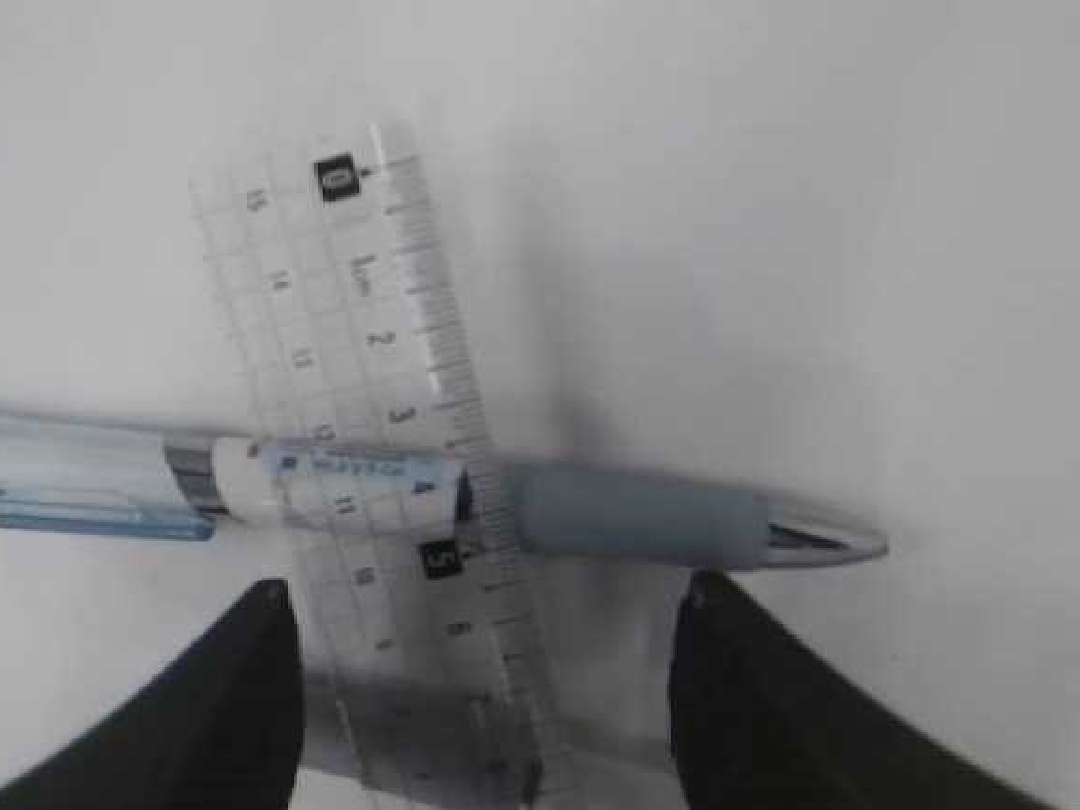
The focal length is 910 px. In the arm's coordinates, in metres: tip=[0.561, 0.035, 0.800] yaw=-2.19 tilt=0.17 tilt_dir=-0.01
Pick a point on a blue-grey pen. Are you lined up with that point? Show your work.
Blue-grey pen: at (625, 511)
Going straight down, the gripper lands at: (481, 592)
Error right in the image ≈ 0.019 m
Error up in the image ≈ 0.013 m
Image right, in the arm's axes = (cos(yaw), sin(yaw)) = (cos(-2.19), sin(-2.19)) = (-0.580, -0.814)
Image up, in the arm's axes = (-sin(yaw), cos(yaw)) = (0.814, -0.580)
Move = error right × image right + error up × image up = 0.019 × (-0.580, -0.814) + 0.013 × (0.814, -0.580) = (0.000, -0.023) m
Goal = tip + move = (0.561, 0.035) + (0.000, -0.023) = (0.561, 0.012) m
Length of the move = √(0.000² + (-0.023)²) = 0.023 m
Lined up (within 0.02 m)? 0.023 ≥ 0.02, so no
